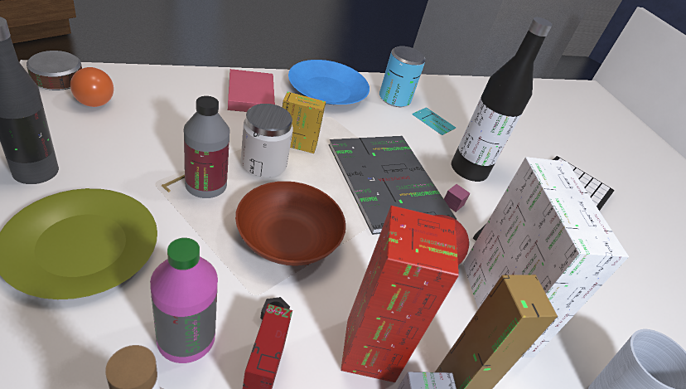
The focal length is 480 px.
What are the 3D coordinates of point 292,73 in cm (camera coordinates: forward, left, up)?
(103.0, 10.7, 25.7)

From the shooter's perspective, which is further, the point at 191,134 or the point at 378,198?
the point at 378,198

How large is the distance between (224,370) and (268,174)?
1.100 feet

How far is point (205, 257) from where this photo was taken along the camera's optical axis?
2.195ft

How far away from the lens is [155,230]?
66.5cm

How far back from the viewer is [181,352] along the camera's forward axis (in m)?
0.539

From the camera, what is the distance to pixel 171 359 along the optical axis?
55.3 cm

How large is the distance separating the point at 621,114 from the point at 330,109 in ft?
2.603

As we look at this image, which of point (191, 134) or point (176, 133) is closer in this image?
point (191, 134)

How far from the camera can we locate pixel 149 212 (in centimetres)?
68.6

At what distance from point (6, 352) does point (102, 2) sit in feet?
8.150

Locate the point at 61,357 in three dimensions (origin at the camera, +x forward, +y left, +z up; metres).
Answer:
(0.534, 0.309, -0.179)

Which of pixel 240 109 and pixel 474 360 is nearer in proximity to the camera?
pixel 474 360

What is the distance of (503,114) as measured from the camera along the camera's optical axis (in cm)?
81.7

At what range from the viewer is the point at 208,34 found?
8.258 ft

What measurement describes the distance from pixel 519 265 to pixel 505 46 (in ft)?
4.769

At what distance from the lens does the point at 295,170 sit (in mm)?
837

